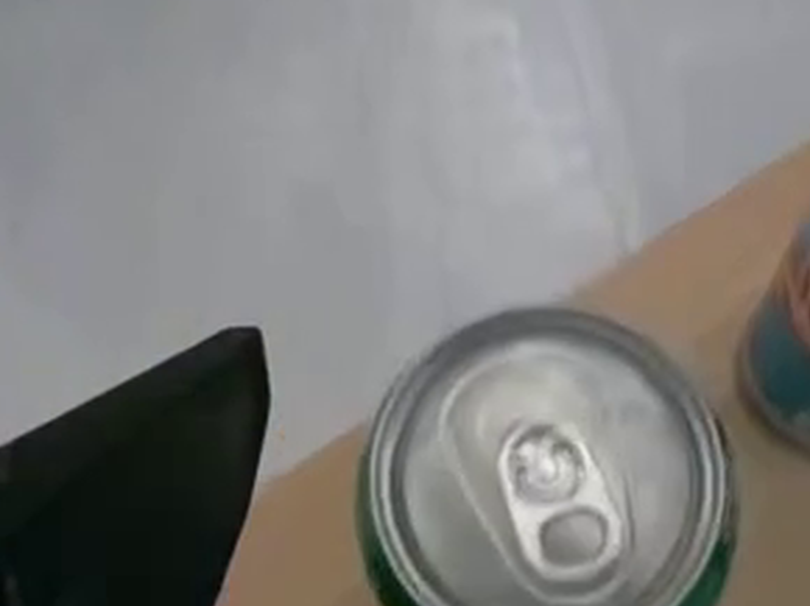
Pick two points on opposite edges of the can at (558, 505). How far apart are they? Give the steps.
Real span ≈ 5.9 cm
Opposite edges: (358, 505), (733, 505)
Span in pixels = 733 - 358 = 375 px
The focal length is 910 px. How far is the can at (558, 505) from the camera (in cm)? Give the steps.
Depth = focal length × real span / span in pixels = 910 × 5.9 / 375 = 14.3 cm
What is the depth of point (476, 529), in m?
0.140
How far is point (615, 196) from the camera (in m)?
0.352
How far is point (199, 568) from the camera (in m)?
0.088
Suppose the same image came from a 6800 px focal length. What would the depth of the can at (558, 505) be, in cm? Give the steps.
Depth = focal length × real span / span in pixels = 6800 × 5.9 / 375 = 107.0 cm
